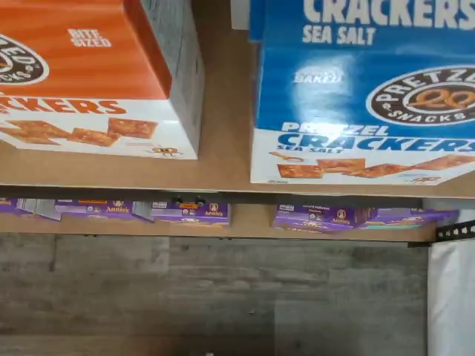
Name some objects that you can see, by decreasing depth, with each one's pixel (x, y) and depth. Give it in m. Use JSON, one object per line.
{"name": "purple snack box", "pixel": [45, 208], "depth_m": 0.915}
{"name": "purple snack box", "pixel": [392, 218], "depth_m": 0.810}
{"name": "purple snack box", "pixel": [103, 209], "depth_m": 0.794}
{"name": "purple snack box", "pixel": [213, 213], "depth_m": 0.792}
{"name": "purple snack box", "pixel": [318, 219], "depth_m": 0.785}
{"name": "orange crackers box", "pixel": [116, 77], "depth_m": 0.190}
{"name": "blue pretzel crackers box", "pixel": [352, 92], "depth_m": 0.163}

